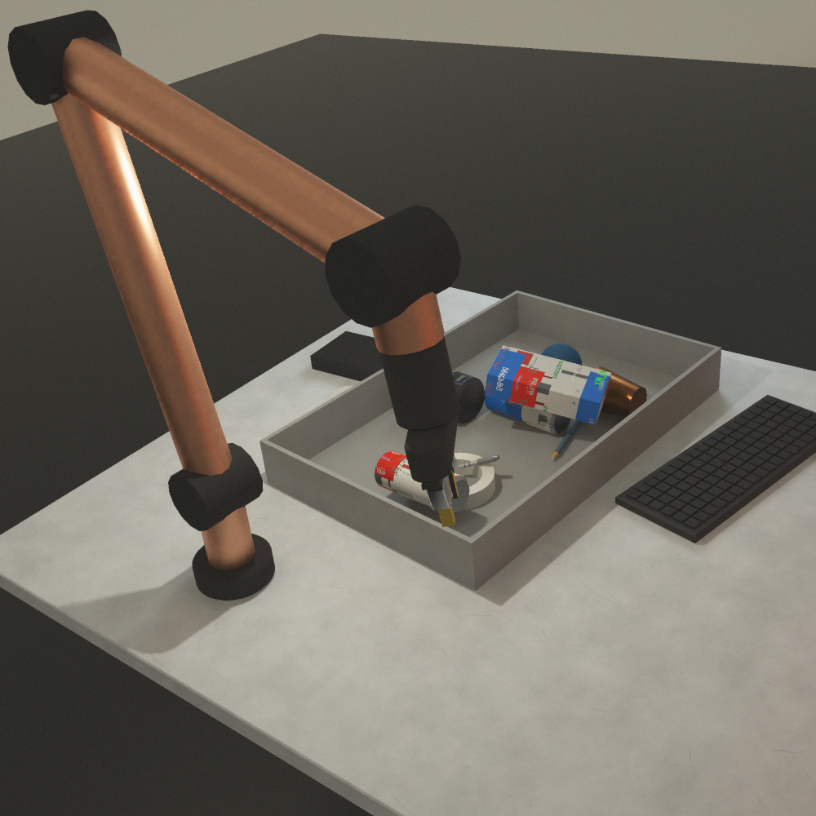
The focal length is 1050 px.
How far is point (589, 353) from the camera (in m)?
1.801
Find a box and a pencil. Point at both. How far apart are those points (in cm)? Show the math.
Box: pixel (547, 384), depth ≈ 152.3 cm
Pencil: pixel (566, 439), depth ≈ 156.1 cm
Gap in the image plane ≈ 8.7 cm
Depth gap = 156.1 - 152.3 = 3.8 cm
Total distance = √(gap in the image plane² + depth gap²) = √(8.7² + 3.8²) = 9.5 cm
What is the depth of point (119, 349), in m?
3.396
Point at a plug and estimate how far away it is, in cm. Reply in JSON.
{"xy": [481, 461], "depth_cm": 149.1}
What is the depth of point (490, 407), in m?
1.645
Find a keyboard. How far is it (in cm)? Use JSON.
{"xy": [725, 469], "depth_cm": 145.2}
